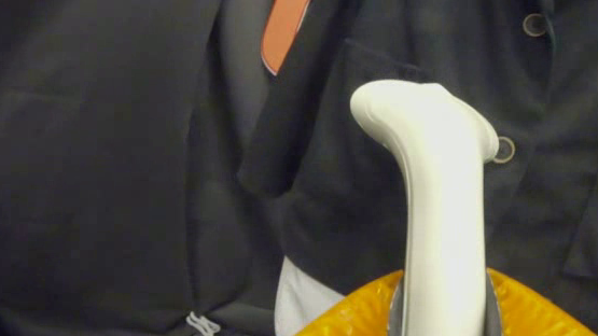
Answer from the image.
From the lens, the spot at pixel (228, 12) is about 23 in away.
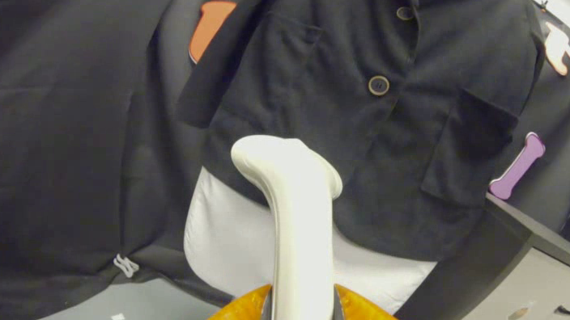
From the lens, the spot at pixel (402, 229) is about 8 in away.
